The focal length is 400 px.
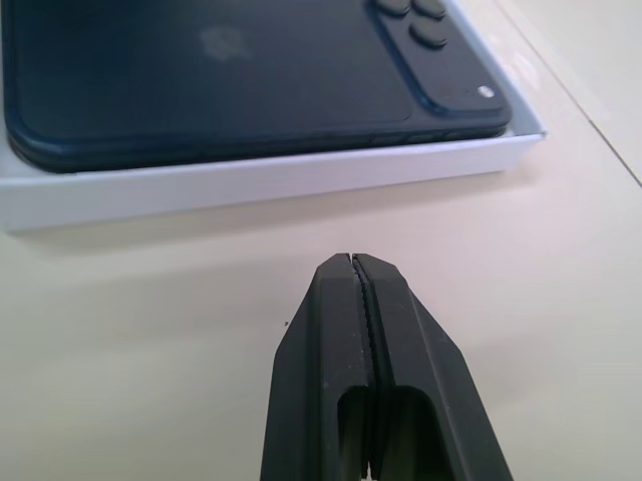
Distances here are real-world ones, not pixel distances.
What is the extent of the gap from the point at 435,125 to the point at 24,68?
0.442 feet

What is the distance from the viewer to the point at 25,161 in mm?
107

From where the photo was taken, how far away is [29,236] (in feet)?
0.376

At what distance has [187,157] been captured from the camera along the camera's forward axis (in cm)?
11.8

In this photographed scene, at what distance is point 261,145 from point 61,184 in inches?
2.22

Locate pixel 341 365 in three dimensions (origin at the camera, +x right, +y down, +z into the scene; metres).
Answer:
(0.004, 0.019, 0.060)

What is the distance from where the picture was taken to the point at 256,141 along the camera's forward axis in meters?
0.123

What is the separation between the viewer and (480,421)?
0.057 m

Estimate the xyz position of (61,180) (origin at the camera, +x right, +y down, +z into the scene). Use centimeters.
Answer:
(-6.8, -1.6, 10.5)

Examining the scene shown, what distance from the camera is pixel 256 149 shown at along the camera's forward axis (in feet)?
0.407

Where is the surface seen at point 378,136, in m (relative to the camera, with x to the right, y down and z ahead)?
(0.022, -0.037, 0.141)

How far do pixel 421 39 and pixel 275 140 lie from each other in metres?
0.092

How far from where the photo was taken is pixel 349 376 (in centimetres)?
5.9

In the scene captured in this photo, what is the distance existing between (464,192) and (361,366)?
13.3cm

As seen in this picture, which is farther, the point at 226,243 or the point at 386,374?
the point at 226,243

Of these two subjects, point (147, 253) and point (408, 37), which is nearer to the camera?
point (147, 253)

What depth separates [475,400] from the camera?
60 millimetres

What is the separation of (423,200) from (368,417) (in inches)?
4.60

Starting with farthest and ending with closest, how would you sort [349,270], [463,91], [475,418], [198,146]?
[463,91]
[198,146]
[349,270]
[475,418]

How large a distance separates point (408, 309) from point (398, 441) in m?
0.022

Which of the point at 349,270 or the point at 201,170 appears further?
the point at 201,170

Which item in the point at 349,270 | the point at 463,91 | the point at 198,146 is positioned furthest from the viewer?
the point at 463,91

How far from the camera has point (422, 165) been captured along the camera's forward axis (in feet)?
0.515
